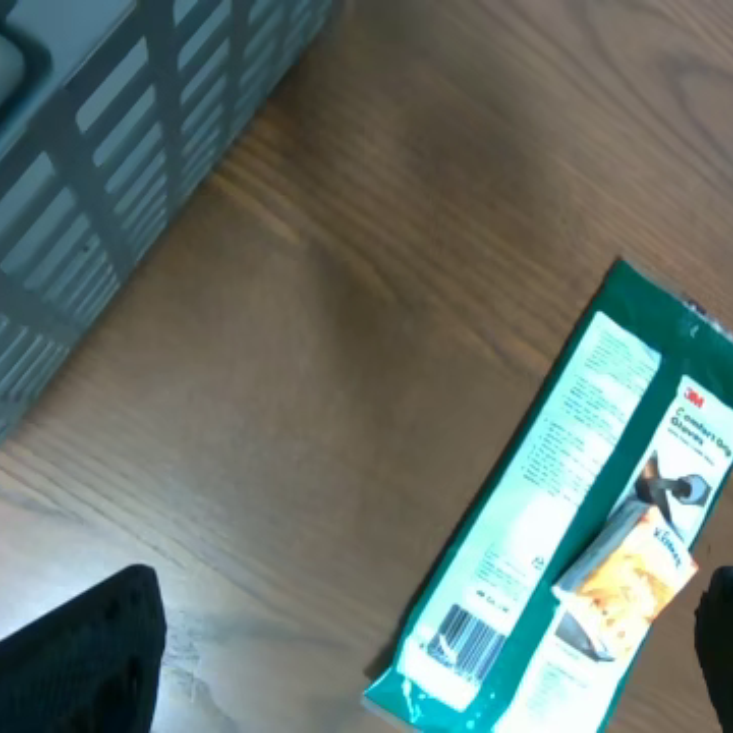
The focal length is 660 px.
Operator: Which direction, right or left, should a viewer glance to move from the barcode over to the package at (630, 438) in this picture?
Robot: Right.
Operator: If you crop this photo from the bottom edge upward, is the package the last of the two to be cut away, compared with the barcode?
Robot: Yes.
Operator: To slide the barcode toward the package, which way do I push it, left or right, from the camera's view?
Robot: Right.
